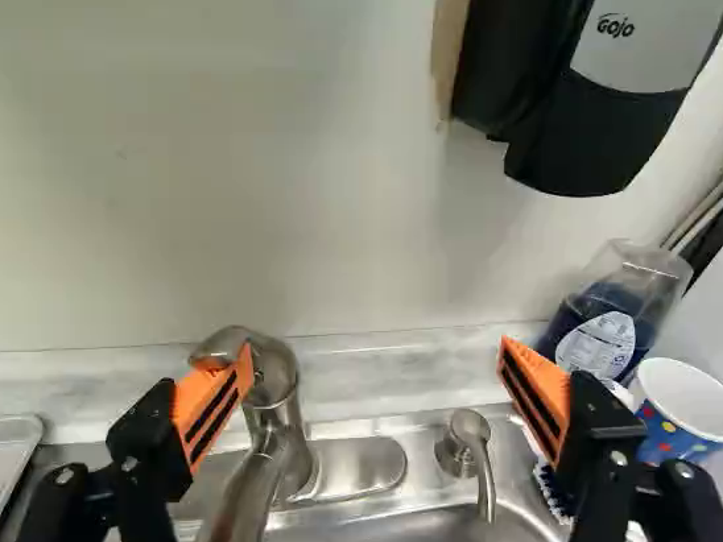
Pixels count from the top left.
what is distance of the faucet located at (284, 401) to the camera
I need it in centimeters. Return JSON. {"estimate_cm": 24.0}
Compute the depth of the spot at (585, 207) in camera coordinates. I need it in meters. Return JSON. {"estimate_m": 0.312}
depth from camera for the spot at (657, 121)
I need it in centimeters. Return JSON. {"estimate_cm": 17.1}
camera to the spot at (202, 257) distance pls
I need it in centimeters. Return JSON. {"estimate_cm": 29.3}
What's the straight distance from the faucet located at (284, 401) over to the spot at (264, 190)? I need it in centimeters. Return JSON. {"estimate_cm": 16.9}
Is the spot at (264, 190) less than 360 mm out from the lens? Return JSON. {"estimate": true}
